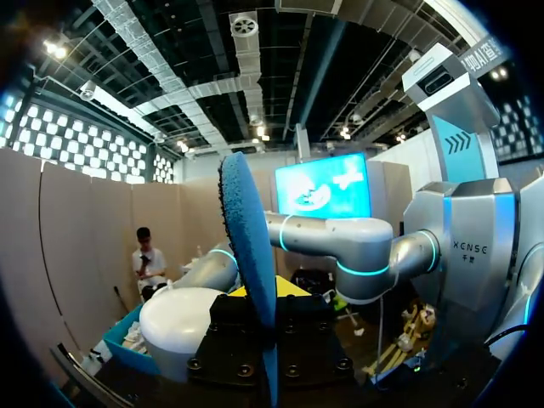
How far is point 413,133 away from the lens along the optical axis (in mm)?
5523

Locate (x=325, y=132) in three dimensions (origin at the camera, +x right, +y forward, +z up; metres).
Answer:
(2.186, 6.561, 3.055)

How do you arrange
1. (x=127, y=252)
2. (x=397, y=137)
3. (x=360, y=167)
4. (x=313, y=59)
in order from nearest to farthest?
(x=360, y=167), (x=127, y=252), (x=313, y=59), (x=397, y=137)

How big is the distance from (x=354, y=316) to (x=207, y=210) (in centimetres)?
246.4

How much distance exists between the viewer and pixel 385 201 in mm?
2136

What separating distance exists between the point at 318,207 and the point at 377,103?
4.918m

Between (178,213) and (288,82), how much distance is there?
4.571 meters

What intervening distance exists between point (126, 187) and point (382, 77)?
6137 mm

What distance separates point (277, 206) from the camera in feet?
7.739

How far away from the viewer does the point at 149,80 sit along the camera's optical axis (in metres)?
2.951

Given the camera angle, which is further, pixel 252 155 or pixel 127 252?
pixel 252 155

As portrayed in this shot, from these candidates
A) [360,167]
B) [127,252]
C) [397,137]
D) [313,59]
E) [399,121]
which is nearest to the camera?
[360,167]

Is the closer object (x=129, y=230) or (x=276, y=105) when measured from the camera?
(x=129, y=230)

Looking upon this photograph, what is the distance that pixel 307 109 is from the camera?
5073mm

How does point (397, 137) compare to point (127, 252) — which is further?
point (397, 137)

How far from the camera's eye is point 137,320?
1.910 ft

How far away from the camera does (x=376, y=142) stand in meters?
6.867

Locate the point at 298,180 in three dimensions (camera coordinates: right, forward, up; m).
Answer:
(0.307, 1.944, 0.301)

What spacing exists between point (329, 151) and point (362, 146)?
160.8 centimetres

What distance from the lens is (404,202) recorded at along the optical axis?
2233 millimetres

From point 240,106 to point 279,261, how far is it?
5080mm

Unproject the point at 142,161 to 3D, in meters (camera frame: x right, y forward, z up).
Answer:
(-4.924, 5.453, 1.804)

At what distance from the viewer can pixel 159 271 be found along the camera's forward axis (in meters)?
1.943
